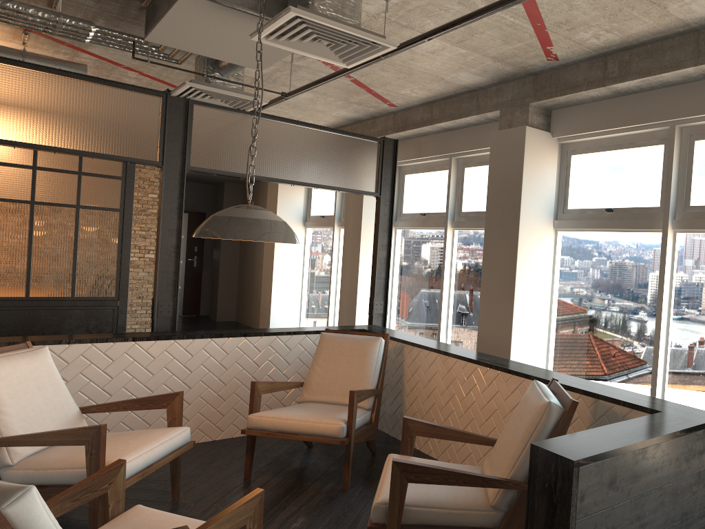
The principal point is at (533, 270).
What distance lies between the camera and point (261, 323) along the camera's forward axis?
9100 mm

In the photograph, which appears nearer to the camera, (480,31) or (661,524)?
(661,524)

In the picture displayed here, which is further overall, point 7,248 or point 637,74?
point 7,248

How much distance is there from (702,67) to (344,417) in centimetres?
327

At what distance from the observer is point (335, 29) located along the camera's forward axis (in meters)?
3.13

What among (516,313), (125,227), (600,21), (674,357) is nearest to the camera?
(600,21)

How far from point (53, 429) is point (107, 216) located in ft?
9.94

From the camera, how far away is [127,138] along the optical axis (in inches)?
179

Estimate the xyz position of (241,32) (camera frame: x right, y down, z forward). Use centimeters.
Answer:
(-184, -149, 360)

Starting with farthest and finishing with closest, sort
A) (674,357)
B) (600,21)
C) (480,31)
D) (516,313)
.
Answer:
(516,313)
(674,357)
(480,31)
(600,21)

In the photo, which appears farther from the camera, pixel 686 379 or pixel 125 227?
pixel 125 227

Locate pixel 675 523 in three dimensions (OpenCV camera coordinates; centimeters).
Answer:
(65, 116, 262)

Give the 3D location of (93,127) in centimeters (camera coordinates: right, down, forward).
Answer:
(-339, -109, 440)

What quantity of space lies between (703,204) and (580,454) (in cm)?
251

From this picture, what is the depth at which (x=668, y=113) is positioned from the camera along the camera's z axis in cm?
416

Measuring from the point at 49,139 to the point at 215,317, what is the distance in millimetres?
7360

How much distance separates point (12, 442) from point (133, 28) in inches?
124

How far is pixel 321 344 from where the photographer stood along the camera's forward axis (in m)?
4.37

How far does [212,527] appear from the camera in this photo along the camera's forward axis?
192 cm

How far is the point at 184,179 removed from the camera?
4808 millimetres

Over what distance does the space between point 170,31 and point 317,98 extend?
2.40m

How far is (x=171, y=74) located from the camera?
5.47m

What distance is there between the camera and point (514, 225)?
484 centimetres
